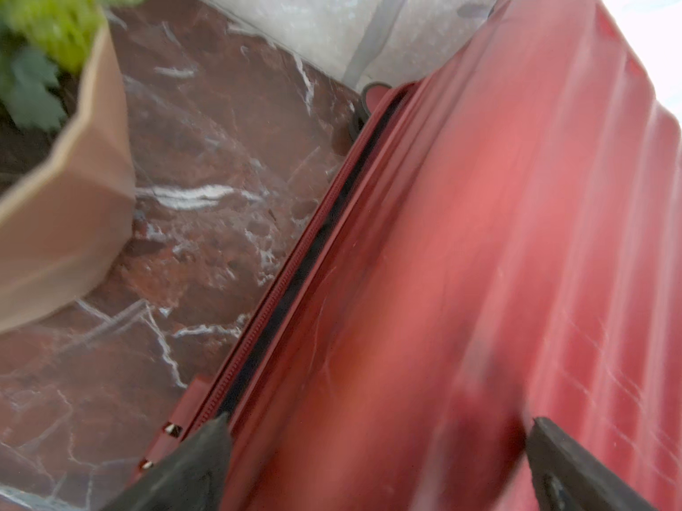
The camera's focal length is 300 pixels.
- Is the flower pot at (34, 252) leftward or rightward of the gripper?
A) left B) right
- A)
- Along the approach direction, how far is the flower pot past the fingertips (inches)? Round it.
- 1 inch
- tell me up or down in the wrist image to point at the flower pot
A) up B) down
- A)
